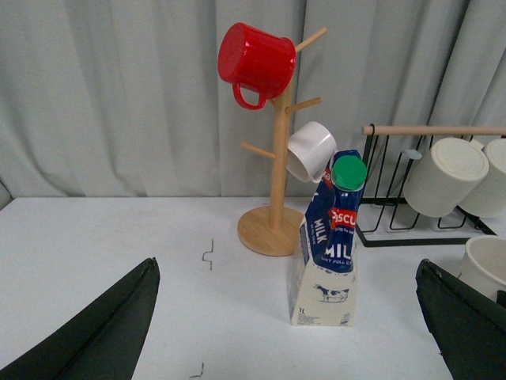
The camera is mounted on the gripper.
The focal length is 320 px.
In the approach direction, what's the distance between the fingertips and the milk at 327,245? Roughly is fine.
Still 15 cm.
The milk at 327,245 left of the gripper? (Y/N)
N.
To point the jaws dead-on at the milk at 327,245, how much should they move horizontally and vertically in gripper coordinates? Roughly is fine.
Go 6 cm right and 12 cm down.
